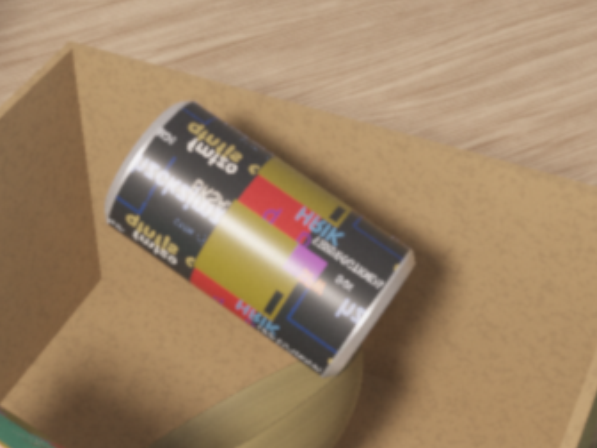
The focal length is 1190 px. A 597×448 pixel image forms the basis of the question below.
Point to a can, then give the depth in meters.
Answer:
(256, 235), 0.481 meters

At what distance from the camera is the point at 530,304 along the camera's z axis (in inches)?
22.98

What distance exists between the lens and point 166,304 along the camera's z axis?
702 mm

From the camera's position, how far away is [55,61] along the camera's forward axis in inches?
23.45

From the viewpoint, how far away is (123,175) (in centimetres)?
48.8

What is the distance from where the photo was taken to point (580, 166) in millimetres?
810
